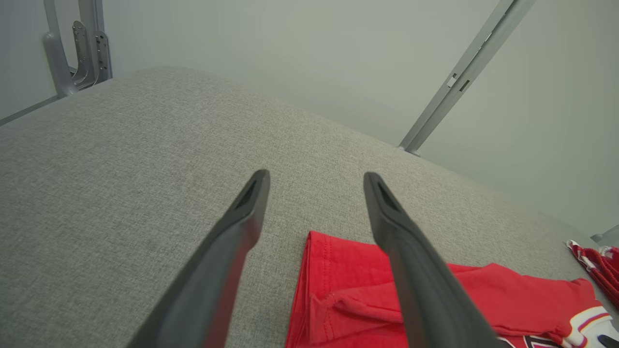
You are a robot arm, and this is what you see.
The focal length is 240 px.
distance camera to the point at 436,87: 653 mm
the point at 232,91 camera distance: 371 mm
the point at 442,75 minus the point at 423,298 depth: 571 mm
the point at 392,58 camera depth: 613 mm
the point at 543,91 range from camera: 625 mm
the point at 359,152 depth (from camera): 365 mm
